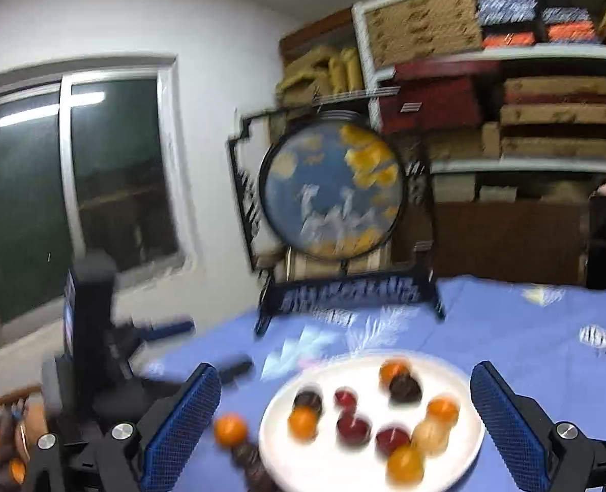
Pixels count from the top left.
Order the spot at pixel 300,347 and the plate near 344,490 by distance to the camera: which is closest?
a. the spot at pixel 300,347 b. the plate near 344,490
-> b
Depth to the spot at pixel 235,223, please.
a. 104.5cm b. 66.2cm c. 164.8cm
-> c
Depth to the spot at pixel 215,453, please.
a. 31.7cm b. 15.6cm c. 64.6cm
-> a
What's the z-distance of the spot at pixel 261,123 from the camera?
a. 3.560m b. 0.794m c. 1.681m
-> c
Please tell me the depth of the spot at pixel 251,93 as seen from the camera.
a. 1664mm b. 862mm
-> a
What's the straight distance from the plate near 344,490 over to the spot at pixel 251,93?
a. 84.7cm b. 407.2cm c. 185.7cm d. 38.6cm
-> c
